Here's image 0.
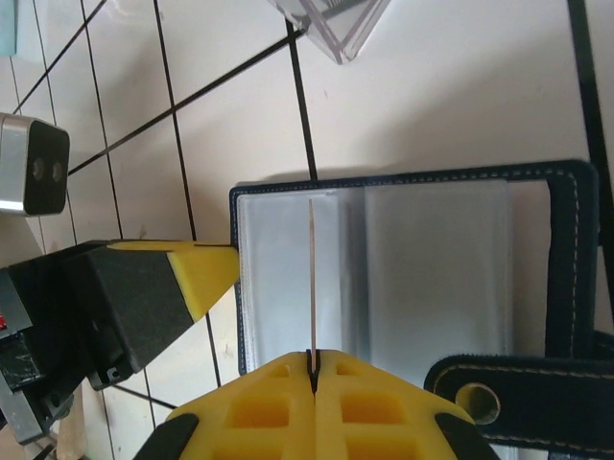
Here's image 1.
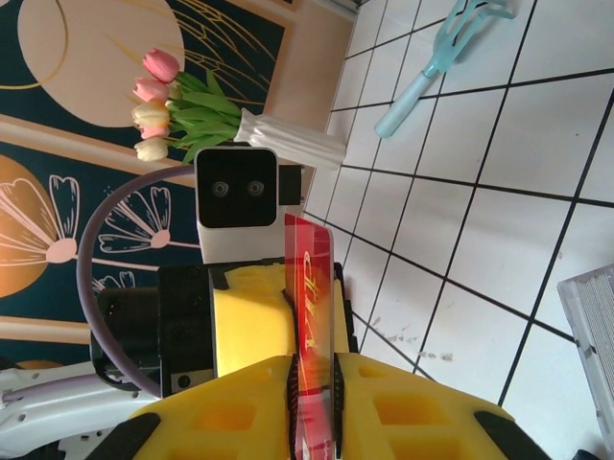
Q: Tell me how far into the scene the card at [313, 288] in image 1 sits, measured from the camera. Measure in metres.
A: around 0.089 m
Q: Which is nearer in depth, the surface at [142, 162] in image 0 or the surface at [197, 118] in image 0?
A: the surface at [197, 118] in image 0
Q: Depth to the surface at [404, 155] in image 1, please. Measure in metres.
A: around 0.496 m
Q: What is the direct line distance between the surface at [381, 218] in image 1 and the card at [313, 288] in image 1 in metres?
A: around 0.441 m
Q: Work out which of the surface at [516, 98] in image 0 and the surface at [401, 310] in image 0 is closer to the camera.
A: the surface at [516, 98] in image 0
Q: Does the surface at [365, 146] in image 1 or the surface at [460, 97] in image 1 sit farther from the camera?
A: the surface at [365, 146] in image 1
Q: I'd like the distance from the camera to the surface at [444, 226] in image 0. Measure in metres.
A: around 0.127 m
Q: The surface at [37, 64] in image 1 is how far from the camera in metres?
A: around 0.613 m
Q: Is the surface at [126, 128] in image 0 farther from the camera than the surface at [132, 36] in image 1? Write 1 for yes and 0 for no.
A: 0
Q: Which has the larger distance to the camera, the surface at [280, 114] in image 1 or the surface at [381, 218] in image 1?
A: the surface at [280, 114] in image 1
